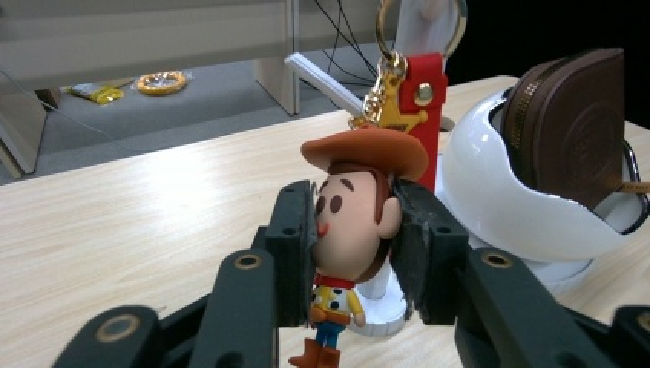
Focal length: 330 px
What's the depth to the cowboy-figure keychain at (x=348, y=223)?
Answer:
~8.8cm.
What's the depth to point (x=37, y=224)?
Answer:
~28.0cm.
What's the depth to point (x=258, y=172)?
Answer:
~34.7cm.
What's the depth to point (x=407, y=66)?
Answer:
~12.5cm.
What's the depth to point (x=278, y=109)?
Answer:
~184.7cm.
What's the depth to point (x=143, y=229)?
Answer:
~28.1cm.
